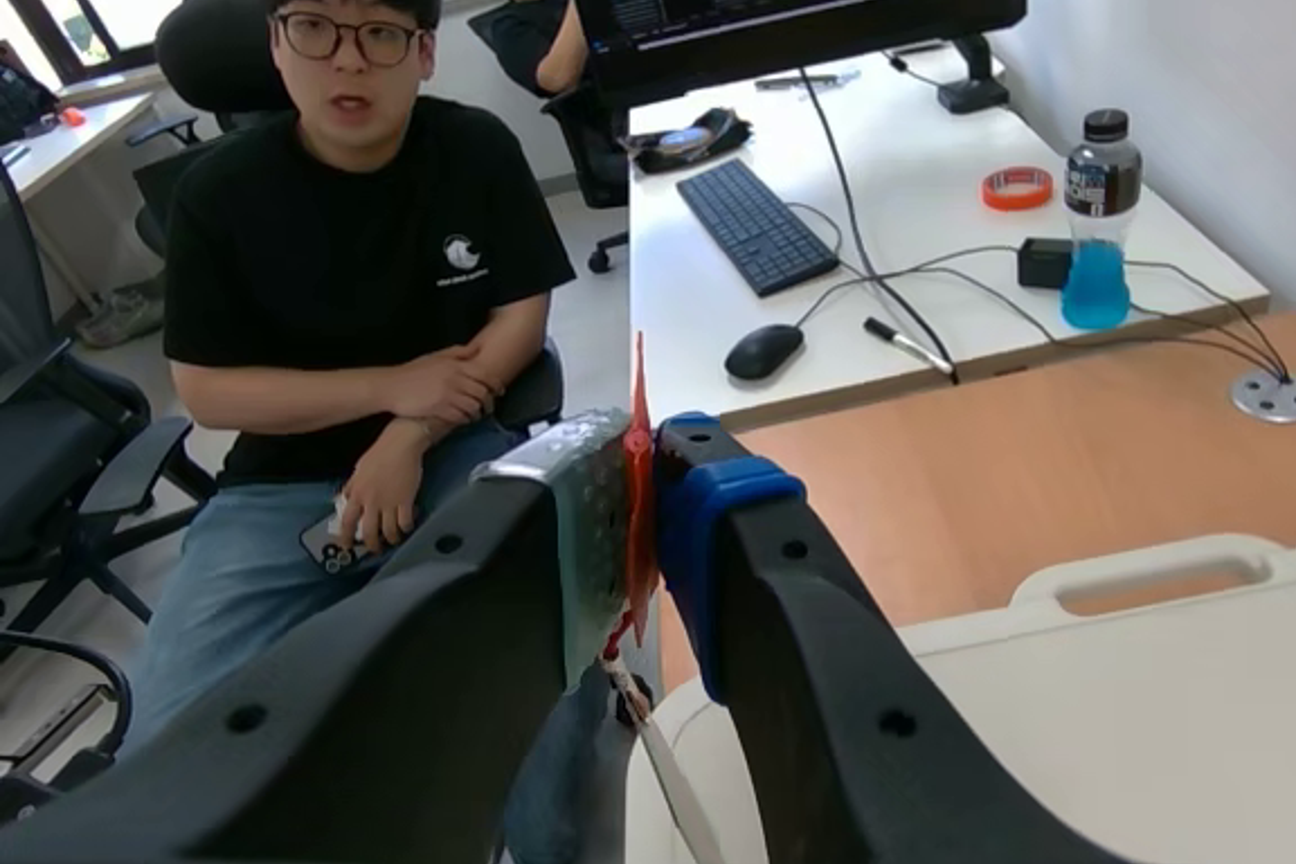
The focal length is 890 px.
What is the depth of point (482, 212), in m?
1.140
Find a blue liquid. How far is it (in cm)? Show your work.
Pixel: (1096, 295)
Edges: (1095, 241), (1095, 329)
Size in pixels = 329 - 241 = 88 px
Real size ≈ 9.3 cm
Depth = focal length * real size / size in pixels = 890 * 9.3 / 88 = 94.1 cm
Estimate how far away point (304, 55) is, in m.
0.951
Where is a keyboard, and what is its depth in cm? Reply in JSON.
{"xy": [768, 241], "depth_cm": 120.0}
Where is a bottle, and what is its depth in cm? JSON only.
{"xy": [1108, 167], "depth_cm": 81.9}
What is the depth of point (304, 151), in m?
1.052
